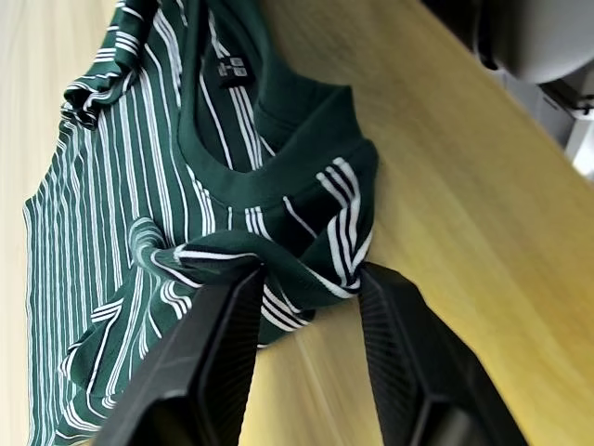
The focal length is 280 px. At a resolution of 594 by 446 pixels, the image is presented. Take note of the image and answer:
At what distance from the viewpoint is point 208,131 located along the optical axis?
141 millimetres

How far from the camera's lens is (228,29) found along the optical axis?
0.149 metres

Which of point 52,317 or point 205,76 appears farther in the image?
point 52,317

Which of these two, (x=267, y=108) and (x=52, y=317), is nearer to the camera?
(x=267, y=108)

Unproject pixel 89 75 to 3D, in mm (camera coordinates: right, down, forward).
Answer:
(-169, -131, 222)

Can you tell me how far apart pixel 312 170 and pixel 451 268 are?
0.060 metres

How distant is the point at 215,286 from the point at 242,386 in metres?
0.028

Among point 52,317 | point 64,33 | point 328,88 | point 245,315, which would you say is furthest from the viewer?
point 64,33

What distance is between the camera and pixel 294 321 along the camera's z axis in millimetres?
114

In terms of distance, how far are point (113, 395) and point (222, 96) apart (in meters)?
0.178

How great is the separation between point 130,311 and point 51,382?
0.148 m

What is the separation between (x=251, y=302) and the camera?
8.3 cm

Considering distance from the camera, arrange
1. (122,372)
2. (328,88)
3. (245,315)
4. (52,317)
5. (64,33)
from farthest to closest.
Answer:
(64,33) > (52,317) > (122,372) > (328,88) > (245,315)

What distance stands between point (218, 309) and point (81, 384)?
0.182 meters

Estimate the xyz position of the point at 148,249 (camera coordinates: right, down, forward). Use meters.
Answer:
(-0.085, 0.005, 0.156)

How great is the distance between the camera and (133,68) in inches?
8.29

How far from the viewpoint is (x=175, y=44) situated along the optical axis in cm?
18.5

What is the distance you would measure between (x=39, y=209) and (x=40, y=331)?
0.416 feet

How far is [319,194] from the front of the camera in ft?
0.348

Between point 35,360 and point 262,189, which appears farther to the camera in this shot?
point 35,360

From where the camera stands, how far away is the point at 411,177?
0.101 meters

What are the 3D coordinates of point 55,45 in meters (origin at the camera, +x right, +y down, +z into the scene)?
(-0.346, -0.272, 0.385)

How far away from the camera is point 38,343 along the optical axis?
267 millimetres
